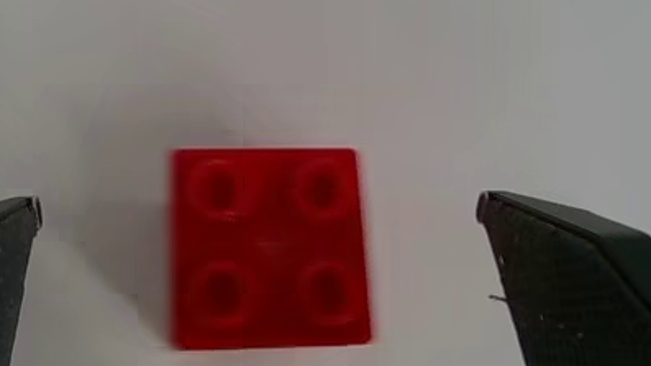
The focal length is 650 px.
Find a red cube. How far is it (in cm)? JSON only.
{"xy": [271, 248], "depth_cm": 10.4}
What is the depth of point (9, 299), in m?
0.090
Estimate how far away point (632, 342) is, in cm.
6.8
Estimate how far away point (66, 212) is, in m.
0.128
